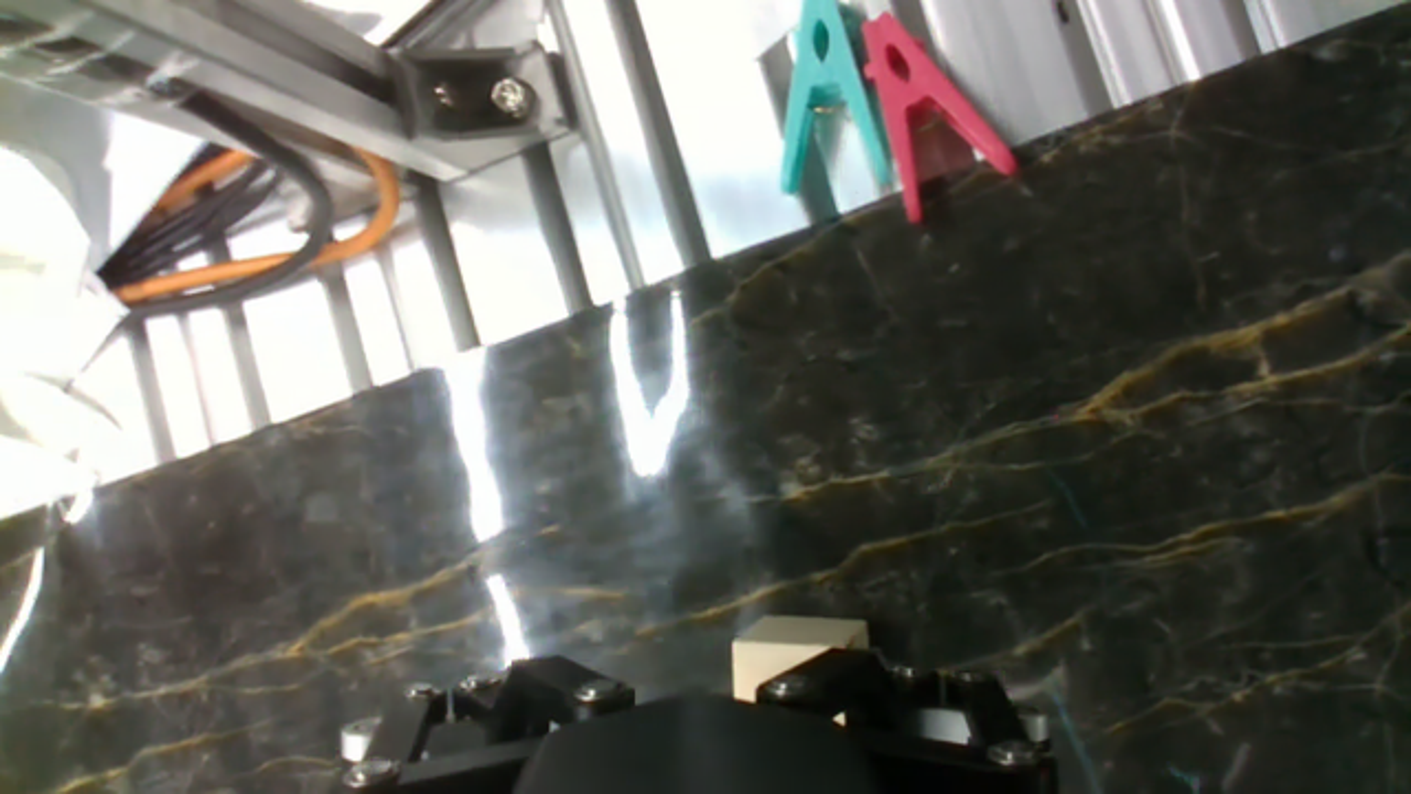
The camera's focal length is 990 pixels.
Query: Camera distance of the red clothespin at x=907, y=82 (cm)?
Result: 26.7 centimeters.
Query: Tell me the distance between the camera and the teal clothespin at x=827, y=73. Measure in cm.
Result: 27.4 centimeters.
